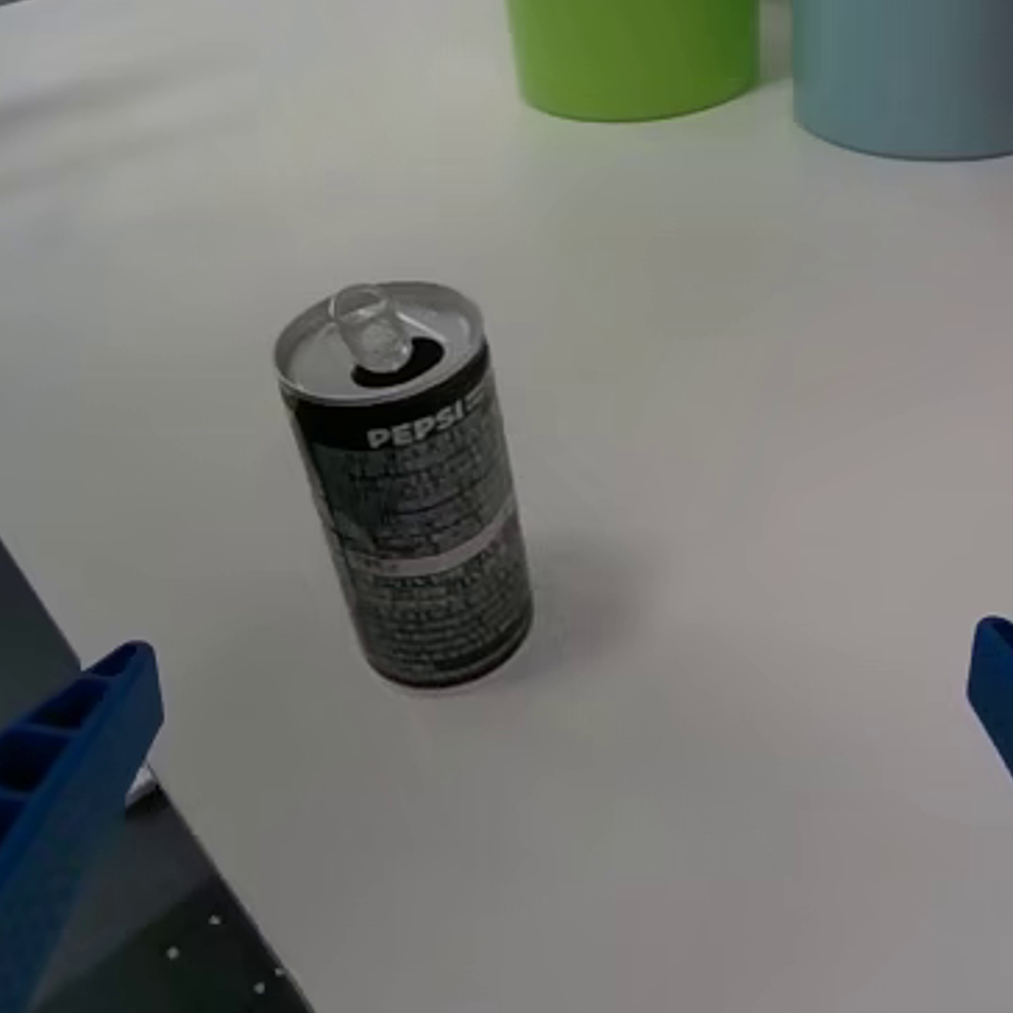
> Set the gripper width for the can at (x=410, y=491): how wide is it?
2.0 inches
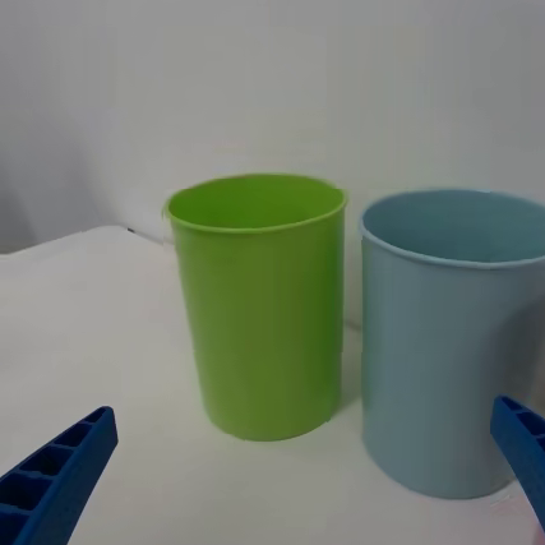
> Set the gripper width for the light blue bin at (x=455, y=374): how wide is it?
5.3 inches
